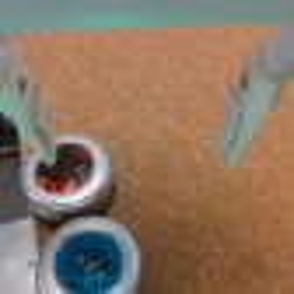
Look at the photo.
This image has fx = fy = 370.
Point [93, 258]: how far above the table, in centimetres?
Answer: ~4.4 cm
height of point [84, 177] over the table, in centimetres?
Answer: ~4.0 cm
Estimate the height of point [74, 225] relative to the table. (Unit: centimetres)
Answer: ~3.8 cm
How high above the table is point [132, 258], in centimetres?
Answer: ~3.8 cm
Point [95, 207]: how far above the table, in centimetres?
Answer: ~2.3 cm
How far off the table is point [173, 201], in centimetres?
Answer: ~0.0 cm
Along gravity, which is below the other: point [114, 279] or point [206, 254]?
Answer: point [206, 254]
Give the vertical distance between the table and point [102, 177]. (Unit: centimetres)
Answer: ~3.6 cm
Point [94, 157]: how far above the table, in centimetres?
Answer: ~3.9 cm
